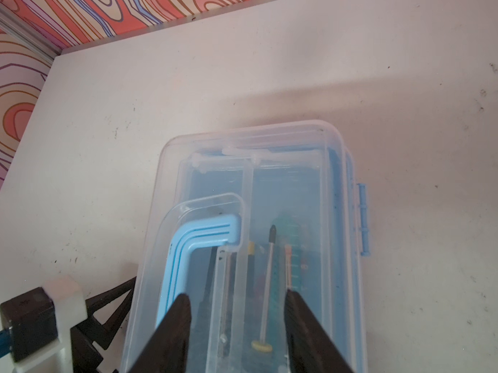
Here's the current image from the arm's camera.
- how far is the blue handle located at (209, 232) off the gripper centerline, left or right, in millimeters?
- left: 14 millimeters
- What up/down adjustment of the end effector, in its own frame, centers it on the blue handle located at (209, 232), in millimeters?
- down: 22 millimeters
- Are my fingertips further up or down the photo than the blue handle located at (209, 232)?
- down
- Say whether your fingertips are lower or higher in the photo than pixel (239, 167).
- lower
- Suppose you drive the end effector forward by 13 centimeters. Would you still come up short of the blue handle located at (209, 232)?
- no
